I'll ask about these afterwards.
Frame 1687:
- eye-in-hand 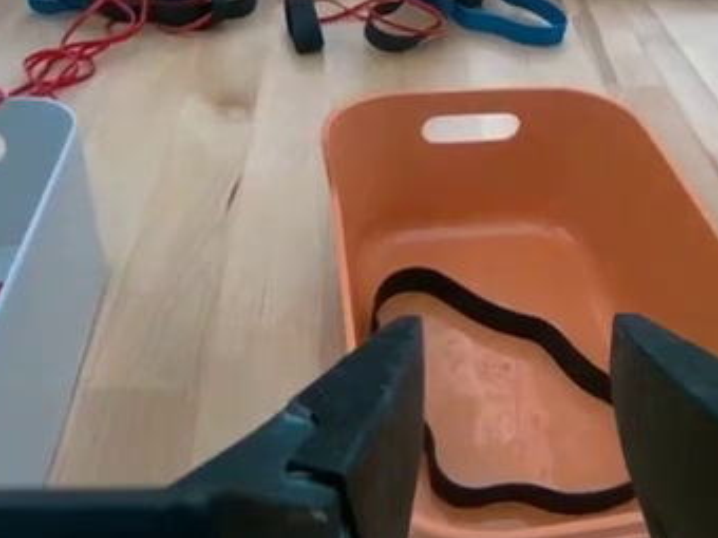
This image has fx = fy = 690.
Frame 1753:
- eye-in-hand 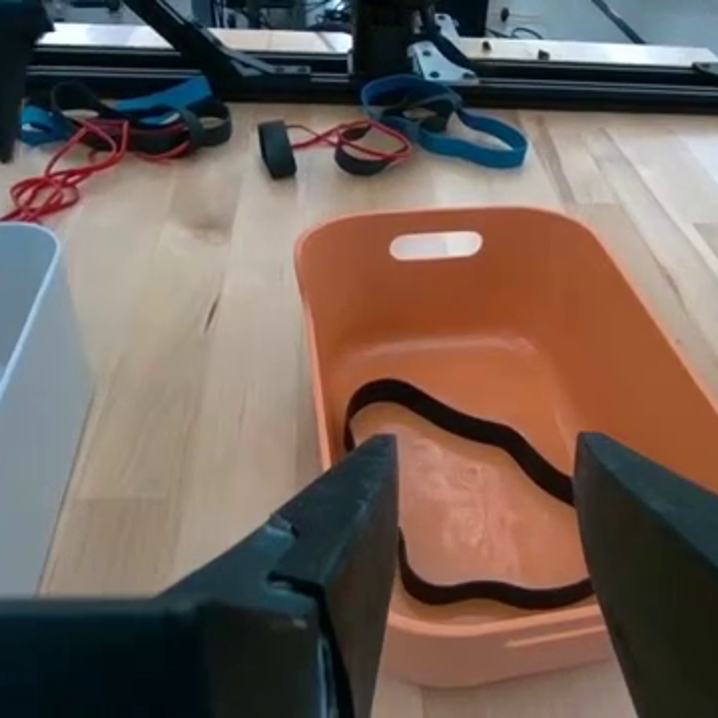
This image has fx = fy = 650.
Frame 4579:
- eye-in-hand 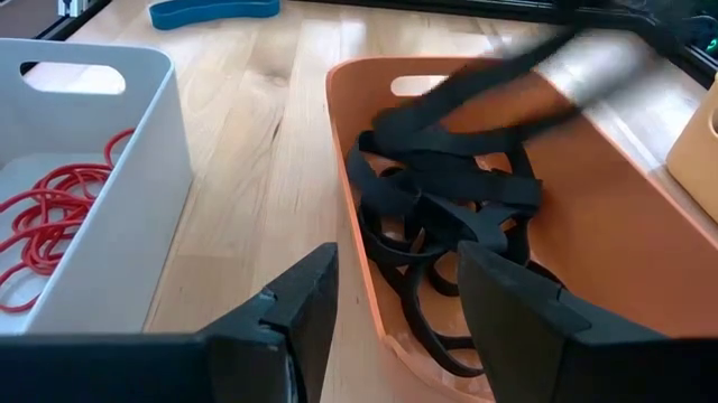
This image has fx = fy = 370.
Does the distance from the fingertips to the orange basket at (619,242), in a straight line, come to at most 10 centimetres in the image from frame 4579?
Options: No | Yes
No
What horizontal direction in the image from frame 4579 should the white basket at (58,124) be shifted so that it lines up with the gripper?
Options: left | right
right
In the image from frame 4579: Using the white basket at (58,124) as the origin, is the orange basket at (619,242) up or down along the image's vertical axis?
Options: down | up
down
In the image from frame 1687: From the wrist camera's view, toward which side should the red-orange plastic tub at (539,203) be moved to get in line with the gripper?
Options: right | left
left
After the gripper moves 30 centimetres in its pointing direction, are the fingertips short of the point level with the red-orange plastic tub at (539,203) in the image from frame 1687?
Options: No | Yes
No
